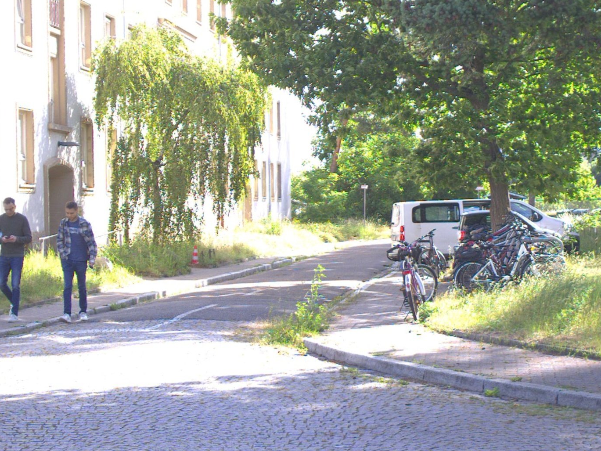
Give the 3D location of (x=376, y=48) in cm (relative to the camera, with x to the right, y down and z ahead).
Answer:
(158, -363, 3117)

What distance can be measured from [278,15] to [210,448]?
72.9 ft

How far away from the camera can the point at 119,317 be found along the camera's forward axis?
74.7ft

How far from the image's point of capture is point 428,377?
14000 mm

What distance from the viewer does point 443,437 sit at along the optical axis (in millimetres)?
10185

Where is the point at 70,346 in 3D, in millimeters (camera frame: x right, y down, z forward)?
(-2729, 1424, 17840)

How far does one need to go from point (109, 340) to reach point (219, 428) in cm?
785

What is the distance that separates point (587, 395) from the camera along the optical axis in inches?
481

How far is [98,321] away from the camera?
2232 centimetres

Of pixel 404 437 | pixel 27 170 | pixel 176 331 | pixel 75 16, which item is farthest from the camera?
pixel 75 16

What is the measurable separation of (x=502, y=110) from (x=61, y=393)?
19184 millimetres

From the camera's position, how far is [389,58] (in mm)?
33120

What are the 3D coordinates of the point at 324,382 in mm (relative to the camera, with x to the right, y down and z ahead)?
(218, 1430, 13811)

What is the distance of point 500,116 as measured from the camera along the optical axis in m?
32.4

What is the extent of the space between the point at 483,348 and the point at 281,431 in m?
5.84

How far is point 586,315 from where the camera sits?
53.1 feet

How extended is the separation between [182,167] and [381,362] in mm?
30607

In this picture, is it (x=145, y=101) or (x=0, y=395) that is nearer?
(x=0, y=395)

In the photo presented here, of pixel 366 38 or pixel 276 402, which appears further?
pixel 366 38

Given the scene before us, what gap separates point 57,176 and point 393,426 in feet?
97.7

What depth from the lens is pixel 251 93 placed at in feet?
139

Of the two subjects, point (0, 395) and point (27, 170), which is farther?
point (27, 170)

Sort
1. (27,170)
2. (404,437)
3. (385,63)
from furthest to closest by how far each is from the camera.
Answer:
(27,170) → (385,63) → (404,437)
